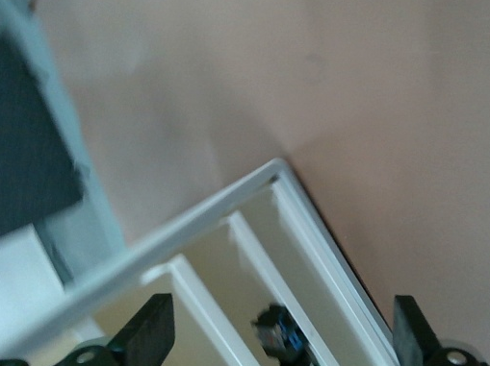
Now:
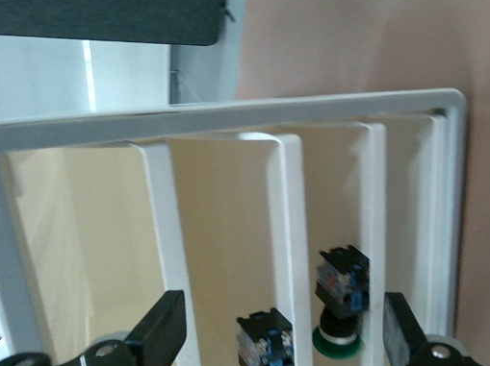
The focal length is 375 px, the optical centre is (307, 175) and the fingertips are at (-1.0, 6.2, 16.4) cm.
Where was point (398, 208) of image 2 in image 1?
[289, 256]
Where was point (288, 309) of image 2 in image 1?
out of view
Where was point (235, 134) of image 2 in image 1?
[137, 283]
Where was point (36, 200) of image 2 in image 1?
out of view
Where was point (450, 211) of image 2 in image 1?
[322, 237]
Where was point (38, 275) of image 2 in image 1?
out of view
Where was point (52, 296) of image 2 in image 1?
out of view
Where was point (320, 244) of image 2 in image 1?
[247, 318]
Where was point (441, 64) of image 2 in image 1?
[259, 145]
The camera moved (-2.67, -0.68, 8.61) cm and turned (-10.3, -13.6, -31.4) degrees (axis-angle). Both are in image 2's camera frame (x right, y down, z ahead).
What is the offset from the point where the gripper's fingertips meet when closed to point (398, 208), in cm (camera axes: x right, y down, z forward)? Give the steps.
Same point in image 1: (289, 256)
Lens distortion: small
Without the rotation = (289, 256) rotated by (10.3, 13.6, 31.4) degrees = (353, 194)
Disparity in x = 353 - 398 = -45 px
Pixels from centre = 353 - 307 = 46 px
Depth = (focal length * move right - pixels from centre * move ahead) / disparity = (375 * (-2.67) - 46 * 8.61) / (-45) = (-1001.25 - 396.06) / (-45) = -1397.31 / (-45) = 31.1 cm
Right of the camera = (x - centre x) * depth / focal length = (398 - 307) * 31.1 / 375 = 7.5 cm
Down from the camera = (y - centre y) * depth / focal length = (208 - 175) * 31.1 / 375 = 2.7 cm
From the fingertips = (right, down, depth) - fingertips = (7.5, 2.7, 31.1) - (-1.0, 6.2, 16.4) = (8.5, -3.5, 14.7) cm
Between the fingers? no
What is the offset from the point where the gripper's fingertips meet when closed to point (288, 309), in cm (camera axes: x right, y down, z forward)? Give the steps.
Same point in image 1: out of view, so can't triangulate
Depth by eye ≈ 23.4 cm
Right of the camera = (x - centre x) * depth / focal length = (288 - 307) * 23.4 / 375 = -1.2 cm
Down from the camera = (y - centre y) * depth / focal length = (309 - 175) * 23.4 / 375 = 8.4 cm
From the fingertips = (right, down, depth) - fingertips = (-1.2, 8.4, 23.4) - (-1.0, 6.2, 16.4) = (-0.2, 2.2, 7.0) cm
Between the fingers? no
